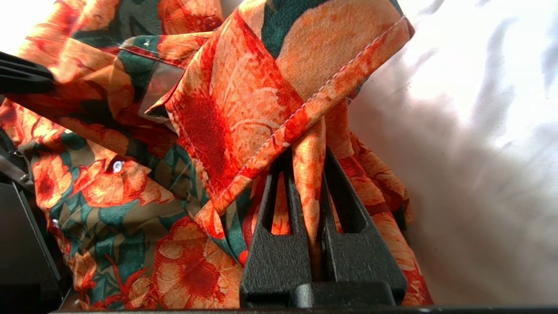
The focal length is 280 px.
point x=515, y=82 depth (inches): 7
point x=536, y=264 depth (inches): 6
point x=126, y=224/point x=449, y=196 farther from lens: point x=126, y=224
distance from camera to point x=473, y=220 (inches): 7
